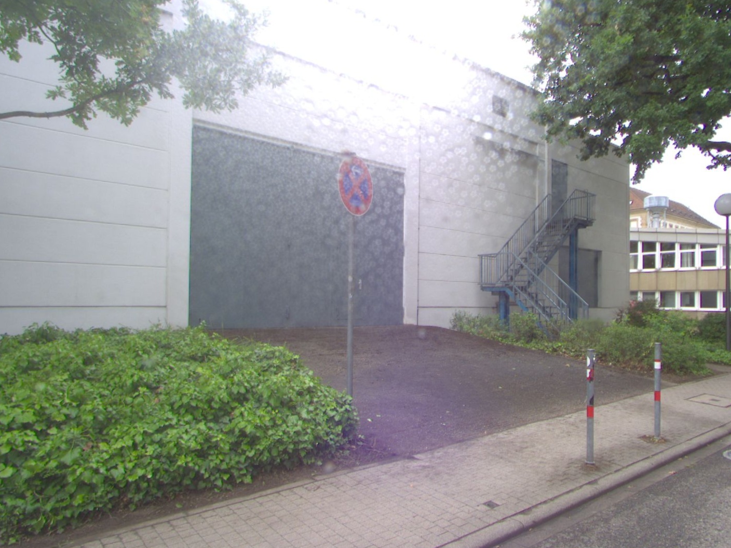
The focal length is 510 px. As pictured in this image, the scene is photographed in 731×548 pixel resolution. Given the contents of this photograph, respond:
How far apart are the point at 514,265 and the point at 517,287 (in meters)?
0.73

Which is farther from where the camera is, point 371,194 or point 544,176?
point 544,176

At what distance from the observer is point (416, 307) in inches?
565

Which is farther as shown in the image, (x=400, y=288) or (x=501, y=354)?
(x=400, y=288)

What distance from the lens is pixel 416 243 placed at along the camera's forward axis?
14430 mm

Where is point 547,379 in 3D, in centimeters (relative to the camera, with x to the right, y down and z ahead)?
(311, 173, 843)

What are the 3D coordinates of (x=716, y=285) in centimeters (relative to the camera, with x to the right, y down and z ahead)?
(2155, 67, 2973)

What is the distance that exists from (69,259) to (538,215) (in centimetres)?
1433

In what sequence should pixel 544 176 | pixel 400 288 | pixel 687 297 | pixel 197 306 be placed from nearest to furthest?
pixel 197 306 → pixel 400 288 → pixel 544 176 → pixel 687 297

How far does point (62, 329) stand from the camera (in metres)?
8.38

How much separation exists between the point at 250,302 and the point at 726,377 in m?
10.00

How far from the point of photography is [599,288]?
20339 mm

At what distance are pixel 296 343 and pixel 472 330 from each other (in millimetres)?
5129

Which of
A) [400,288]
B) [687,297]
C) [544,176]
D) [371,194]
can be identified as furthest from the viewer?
[687,297]

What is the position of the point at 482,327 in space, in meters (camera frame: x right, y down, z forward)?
(3.17, 1.40, 13.53)

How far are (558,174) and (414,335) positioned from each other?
10219 millimetres

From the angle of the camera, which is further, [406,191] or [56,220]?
[406,191]

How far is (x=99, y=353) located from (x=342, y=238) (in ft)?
26.5

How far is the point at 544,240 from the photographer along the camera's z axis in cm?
1750

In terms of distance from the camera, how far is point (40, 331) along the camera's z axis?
841 cm

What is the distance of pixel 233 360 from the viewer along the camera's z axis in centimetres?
582

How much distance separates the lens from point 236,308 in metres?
11.5

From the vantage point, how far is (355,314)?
1329cm
